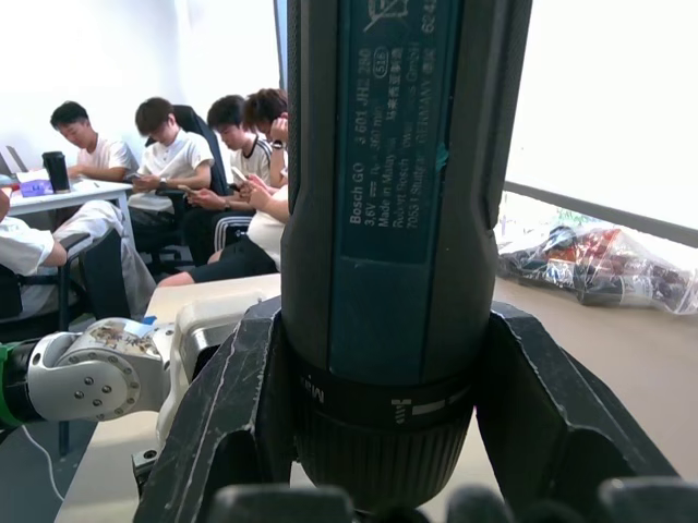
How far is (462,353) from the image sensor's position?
2.79 inches

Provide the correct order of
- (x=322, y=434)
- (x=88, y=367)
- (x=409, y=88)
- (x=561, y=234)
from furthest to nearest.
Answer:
(x=561, y=234) → (x=88, y=367) → (x=322, y=434) → (x=409, y=88)

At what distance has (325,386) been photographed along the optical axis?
0.073 m

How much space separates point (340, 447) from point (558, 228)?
0.650 metres

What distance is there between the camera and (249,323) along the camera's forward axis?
0.077 m

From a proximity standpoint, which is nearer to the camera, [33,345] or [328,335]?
[328,335]

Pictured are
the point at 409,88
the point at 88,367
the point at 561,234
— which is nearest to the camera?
the point at 409,88

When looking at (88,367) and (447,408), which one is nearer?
(447,408)

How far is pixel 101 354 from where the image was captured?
0.260m

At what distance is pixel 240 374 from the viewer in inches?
2.51

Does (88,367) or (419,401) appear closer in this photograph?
(419,401)

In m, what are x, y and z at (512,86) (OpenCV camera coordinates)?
(0.023, -0.025, 0.061)

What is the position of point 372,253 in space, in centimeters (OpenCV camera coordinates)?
(0.3, -0.1, 6.3)

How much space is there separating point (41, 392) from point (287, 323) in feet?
0.881

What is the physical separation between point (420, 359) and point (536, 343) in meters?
0.019

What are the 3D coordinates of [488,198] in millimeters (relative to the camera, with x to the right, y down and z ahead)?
(20, -9, 64)

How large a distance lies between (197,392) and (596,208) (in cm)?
96.9

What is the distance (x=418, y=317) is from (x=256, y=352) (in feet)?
0.085

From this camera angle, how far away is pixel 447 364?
7.0 centimetres

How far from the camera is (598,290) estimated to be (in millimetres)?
546

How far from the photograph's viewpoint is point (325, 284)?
0.066m

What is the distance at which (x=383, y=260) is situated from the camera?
0.063 meters

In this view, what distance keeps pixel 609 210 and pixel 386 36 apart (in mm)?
934
